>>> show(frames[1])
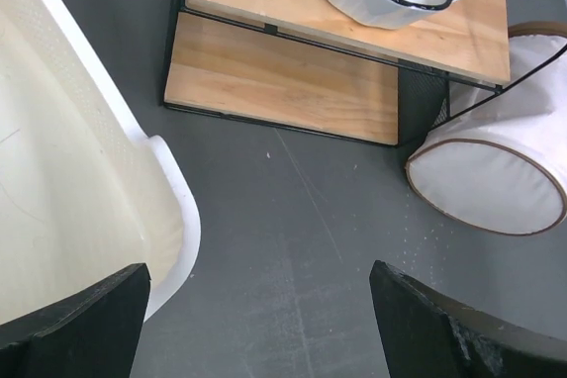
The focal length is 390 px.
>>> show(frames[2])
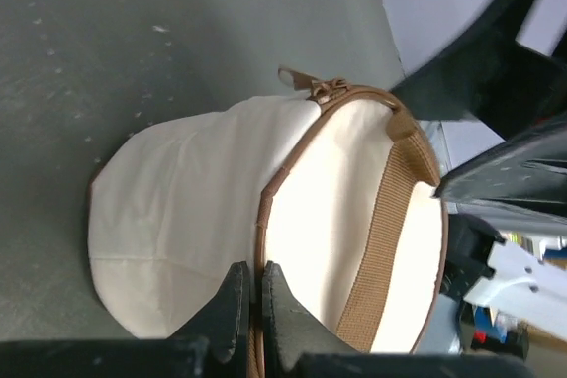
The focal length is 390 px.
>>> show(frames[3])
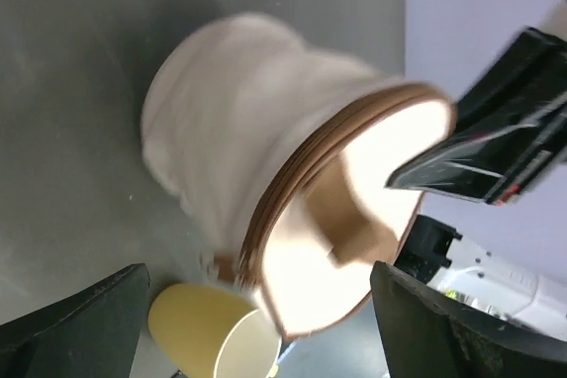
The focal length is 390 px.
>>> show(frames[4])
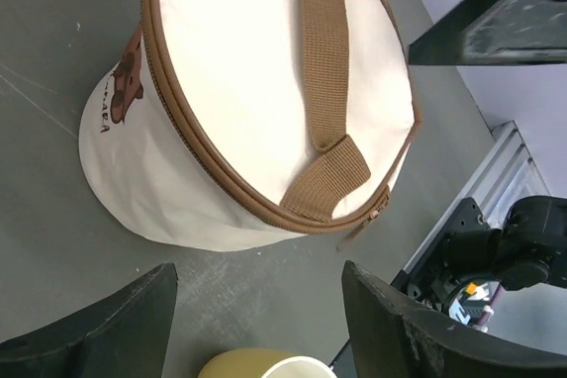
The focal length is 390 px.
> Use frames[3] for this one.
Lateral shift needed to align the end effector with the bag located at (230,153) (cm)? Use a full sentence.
The side offset from the fingertips to the bag located at (230,153) works out to 1.5 cm to the left.
